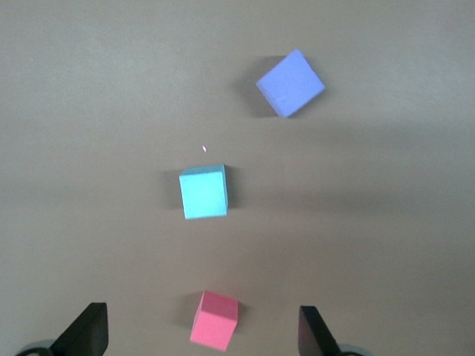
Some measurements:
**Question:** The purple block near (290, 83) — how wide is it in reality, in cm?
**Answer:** 6.6 centimeters

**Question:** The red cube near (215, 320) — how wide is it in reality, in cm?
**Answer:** 6.6 centimeters

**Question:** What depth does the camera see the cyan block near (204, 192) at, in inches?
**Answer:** Roughly 17.7 inches from the viewpoint.

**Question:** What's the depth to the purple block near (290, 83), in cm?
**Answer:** Around 40.5 centimeters.

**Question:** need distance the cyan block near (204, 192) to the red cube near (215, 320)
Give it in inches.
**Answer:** Just about 8.2 inches.

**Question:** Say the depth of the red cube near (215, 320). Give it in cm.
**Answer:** 51.0 centimeters, roughly.

